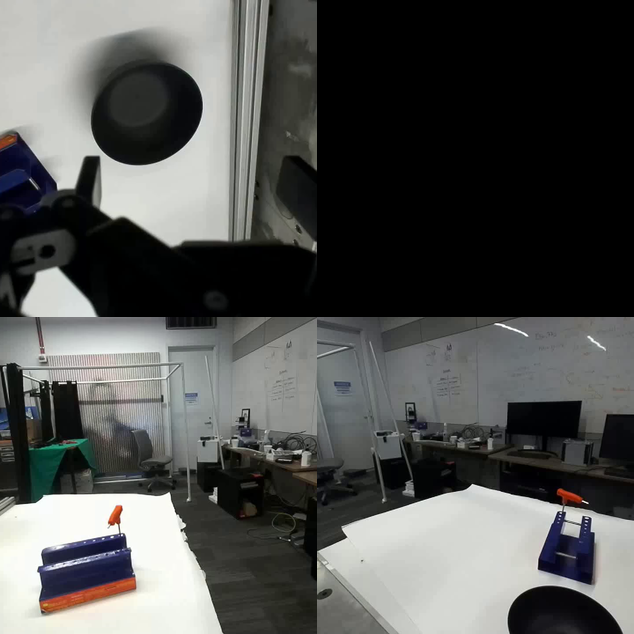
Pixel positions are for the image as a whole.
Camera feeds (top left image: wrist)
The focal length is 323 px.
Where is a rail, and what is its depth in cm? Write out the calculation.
Position in the image: (246, 131)
Opposite edges: (230, 119), (259, 120)
Apparent size = √((259 - 230)² + (120 - 119)²) = 29 px
True size ≈ 4.7 cm
Depth = focal length · true size / apparent size = 323 · 4.7 / 29 = 52.3 cm
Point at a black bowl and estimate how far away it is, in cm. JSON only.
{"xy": [146, 113], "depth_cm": 51.0}
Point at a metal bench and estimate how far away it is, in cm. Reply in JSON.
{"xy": [303, 87], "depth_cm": 43.5}
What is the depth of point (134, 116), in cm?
50.8
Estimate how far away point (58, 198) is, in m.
0.115
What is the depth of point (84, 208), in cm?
11.0
